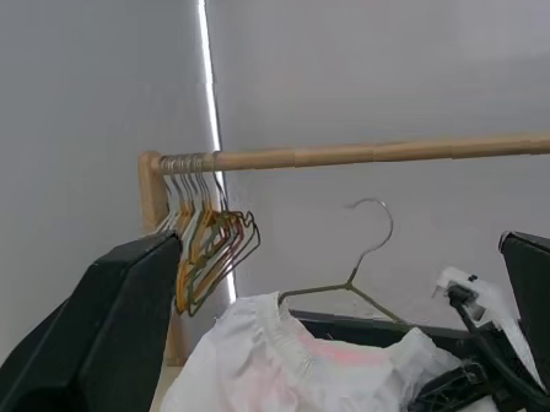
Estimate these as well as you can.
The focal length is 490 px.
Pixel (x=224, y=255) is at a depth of 752 millimeters.
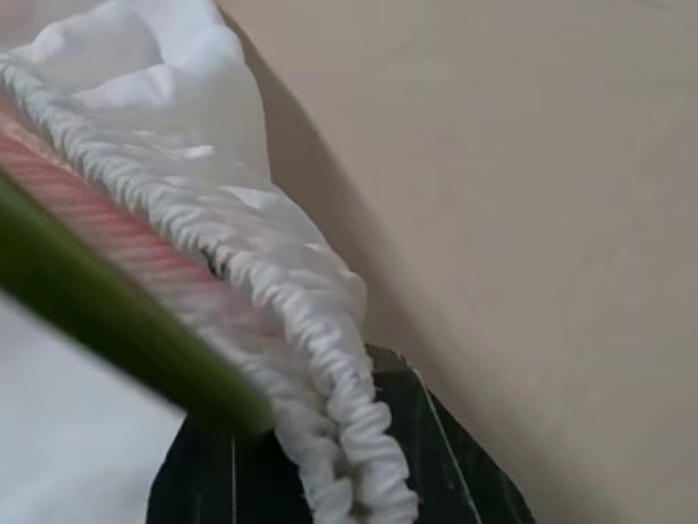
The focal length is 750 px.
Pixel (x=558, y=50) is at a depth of 184 millimeters.
